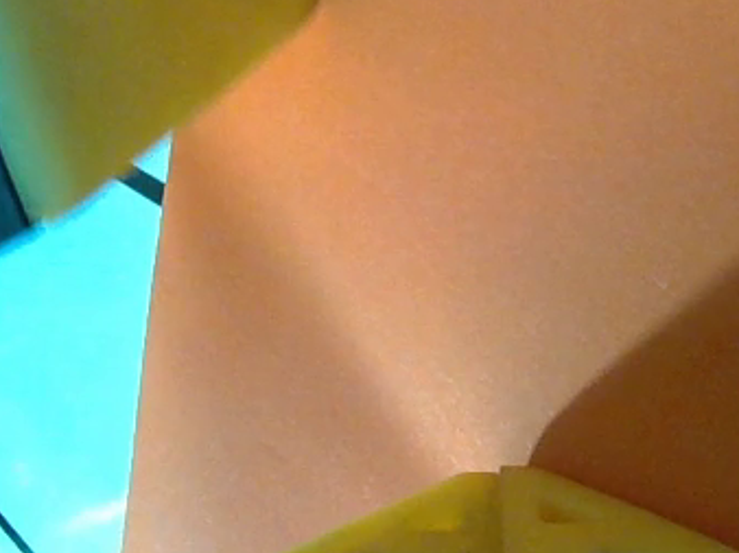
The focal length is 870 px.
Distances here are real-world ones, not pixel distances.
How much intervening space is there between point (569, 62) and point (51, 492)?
15.2 centimetres

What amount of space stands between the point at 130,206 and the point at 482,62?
2.94 inches

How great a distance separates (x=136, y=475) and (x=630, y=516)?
0.103m

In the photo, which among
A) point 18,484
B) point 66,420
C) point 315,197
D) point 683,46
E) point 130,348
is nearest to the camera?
point 683,46

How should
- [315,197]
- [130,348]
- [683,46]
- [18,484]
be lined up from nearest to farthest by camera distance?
[683,46], [315,197], [130,348], [18,484]

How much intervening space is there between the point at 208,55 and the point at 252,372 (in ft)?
0.171

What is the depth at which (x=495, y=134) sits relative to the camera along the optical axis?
0.085m

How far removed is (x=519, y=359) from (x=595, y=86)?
30 mm

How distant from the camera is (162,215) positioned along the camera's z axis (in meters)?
0.132

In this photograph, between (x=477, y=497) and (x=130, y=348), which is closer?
(x=477, y=497)

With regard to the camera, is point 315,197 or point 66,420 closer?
point 315,197

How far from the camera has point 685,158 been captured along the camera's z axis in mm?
71

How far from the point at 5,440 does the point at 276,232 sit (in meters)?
0.115

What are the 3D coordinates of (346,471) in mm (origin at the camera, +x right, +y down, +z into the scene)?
(-3, 25, 115)

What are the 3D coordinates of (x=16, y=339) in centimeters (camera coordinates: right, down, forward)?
(-7.0, 1.2, 18.3)

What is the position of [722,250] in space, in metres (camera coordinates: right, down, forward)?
(0.030, -0.002, 0.071)

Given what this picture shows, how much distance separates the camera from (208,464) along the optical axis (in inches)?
5.49

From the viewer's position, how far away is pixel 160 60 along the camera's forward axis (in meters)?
0.084

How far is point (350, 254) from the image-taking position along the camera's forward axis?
10.5 centimetres

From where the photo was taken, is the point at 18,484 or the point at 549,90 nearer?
the point at 549,90

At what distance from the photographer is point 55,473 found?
0.184 metres

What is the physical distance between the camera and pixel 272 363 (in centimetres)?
12.2

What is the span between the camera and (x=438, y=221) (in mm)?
94
